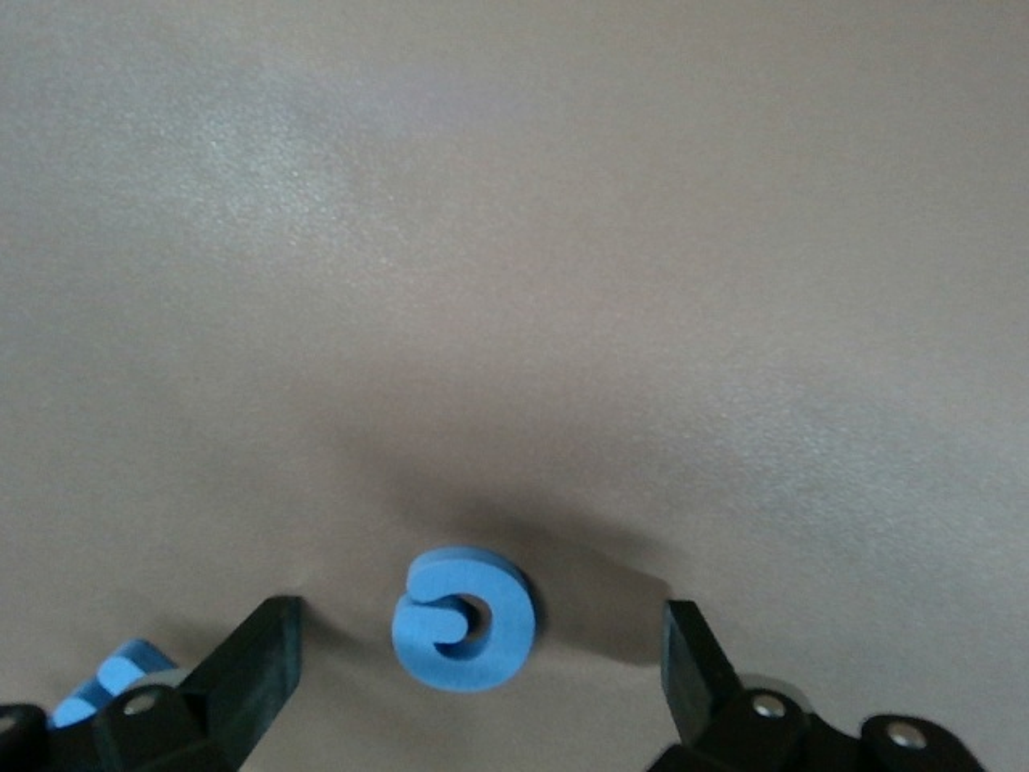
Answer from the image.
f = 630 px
### what is distance of the curled blue letter located at (438,652) to the camera
[centimetres] Reply in plain English.
Its depth is about 14.0 cm.

### Ignore everything else; how wide is the curled blue letter located at (438,652) in centimetres? Reply in plain English.
Maybe 3.2 cm.

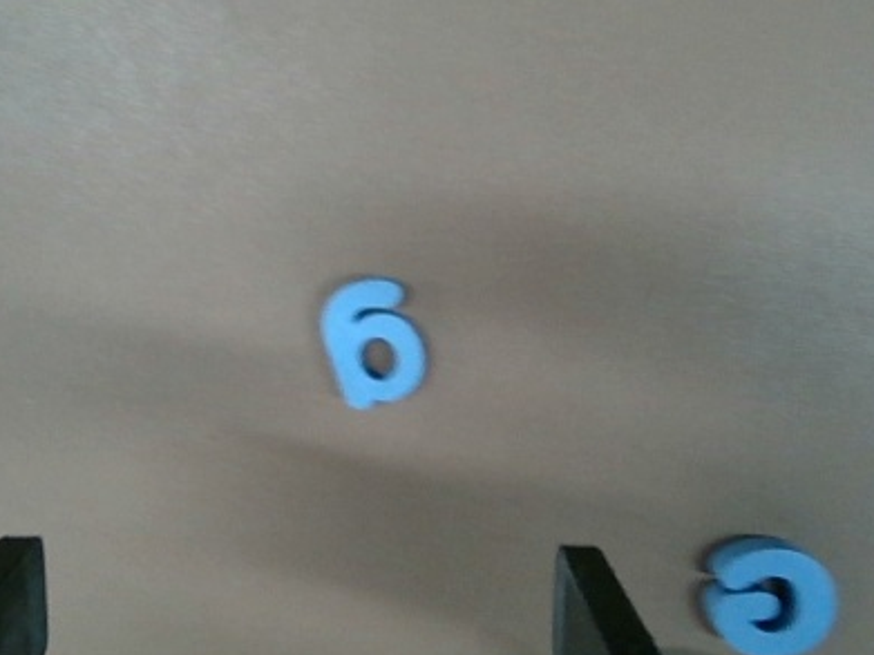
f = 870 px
### what is distance of the blue letter located at (361,316) to the camera
[centimetres] Reply in plain English.
Its depth is about 23.7 cm.

### Ignore everything else; how wide is the blue letter located at (361,316) in centimetres? Reply in plain English.
Maybe 2.4 cm.

